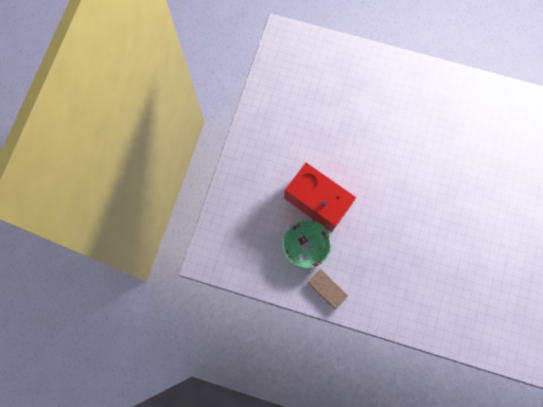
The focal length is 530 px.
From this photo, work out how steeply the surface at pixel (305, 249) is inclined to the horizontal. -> 0 degrees
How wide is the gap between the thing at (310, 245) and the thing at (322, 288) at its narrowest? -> 1 centimetre
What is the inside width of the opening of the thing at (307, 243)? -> 9 centimetres
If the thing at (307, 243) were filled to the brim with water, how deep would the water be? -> 3 centimetres
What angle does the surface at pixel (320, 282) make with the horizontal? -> 0 degrees
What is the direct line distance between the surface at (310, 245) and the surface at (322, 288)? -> 9 centimetres
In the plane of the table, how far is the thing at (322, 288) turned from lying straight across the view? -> 45 degrees
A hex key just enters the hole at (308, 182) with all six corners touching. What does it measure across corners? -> 4 centimetres
